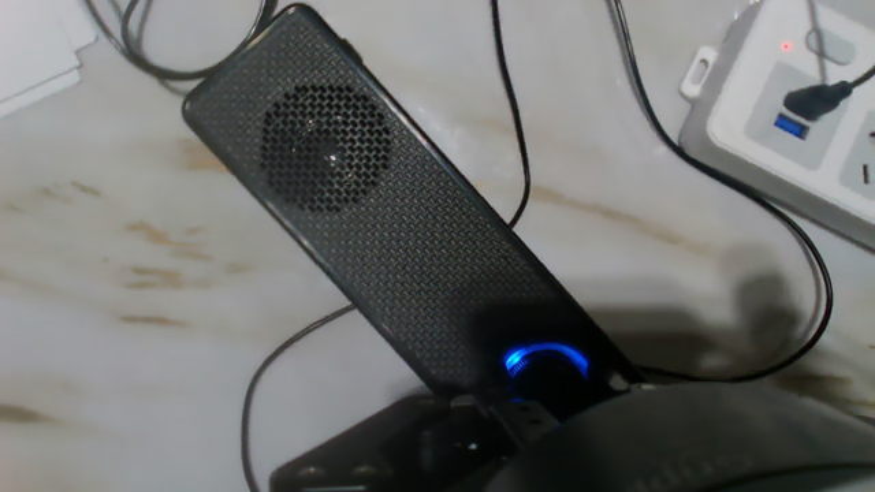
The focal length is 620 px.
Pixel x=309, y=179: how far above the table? 48 millimetres
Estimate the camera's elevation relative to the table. 270 millimetres
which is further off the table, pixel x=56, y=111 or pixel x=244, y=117 pixel x=244, y=117
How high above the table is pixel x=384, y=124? 48 millimetres
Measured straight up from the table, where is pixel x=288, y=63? 50 millimetres
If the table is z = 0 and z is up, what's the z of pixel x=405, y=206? 48 millimetres
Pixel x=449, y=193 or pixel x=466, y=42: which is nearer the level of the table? pixel x=466, y=42
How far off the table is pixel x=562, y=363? 56 millimetres
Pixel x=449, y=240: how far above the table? 47 millimetres
